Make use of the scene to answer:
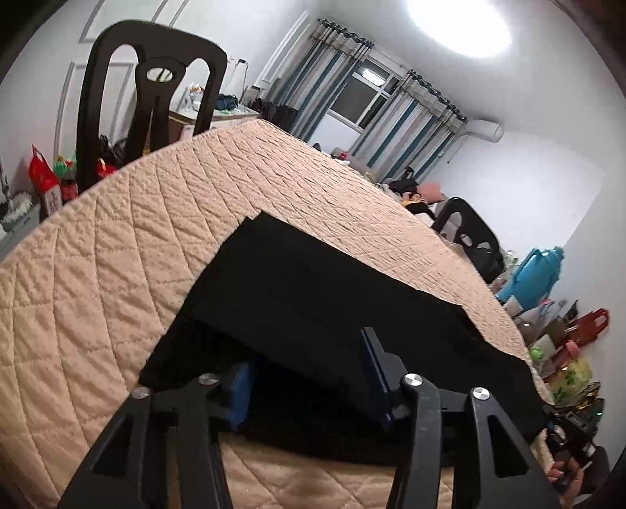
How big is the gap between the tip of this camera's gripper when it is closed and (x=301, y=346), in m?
0.012

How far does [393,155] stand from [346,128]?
1001mm

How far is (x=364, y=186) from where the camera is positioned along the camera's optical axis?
0.614 metres

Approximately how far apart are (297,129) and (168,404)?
4.505 m

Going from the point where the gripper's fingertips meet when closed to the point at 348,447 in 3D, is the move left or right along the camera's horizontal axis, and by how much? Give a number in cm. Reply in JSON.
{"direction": "right", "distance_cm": 2.2}

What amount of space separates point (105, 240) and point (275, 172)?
27.1 centimetres

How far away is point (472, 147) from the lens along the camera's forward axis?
3089 millimetres

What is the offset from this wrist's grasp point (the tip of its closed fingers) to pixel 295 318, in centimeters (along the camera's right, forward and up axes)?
(-0.8, 2.0, 0.3)

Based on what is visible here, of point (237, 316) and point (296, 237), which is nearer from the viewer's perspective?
point (237, 316)

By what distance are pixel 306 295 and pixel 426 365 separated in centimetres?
13.1

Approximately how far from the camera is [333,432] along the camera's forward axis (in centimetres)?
10.5

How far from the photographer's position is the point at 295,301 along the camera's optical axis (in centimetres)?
16.3

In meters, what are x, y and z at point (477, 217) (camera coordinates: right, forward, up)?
(0.680, 0.787, 0.209)

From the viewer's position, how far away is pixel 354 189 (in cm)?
51.4

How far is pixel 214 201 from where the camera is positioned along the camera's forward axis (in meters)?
0.204

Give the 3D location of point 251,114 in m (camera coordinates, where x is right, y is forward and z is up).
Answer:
(-0.670, 2.340, 1.804)

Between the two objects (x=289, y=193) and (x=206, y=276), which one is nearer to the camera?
(x=206, y=276)

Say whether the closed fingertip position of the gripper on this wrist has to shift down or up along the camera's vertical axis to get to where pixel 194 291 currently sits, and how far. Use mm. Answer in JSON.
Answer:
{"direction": "up", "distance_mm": 22}

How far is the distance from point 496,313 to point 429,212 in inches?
102.67

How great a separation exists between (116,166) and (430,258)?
1647 millimetres

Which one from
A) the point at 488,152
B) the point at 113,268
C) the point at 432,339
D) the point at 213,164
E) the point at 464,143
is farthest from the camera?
the point at 464,143

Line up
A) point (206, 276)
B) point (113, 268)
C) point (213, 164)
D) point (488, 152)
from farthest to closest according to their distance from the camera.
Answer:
1. point (488, 152)
2. point (213, 164)
3. point (206, 276)
4. point (113, 268)

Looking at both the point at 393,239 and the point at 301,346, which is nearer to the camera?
the point at 301,346

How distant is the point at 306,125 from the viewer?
3.731 m

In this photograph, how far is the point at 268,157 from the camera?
367 mm

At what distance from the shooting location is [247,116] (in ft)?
7.446

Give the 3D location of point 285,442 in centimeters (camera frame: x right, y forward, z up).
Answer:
(-1.1, 9.3, -8.2)
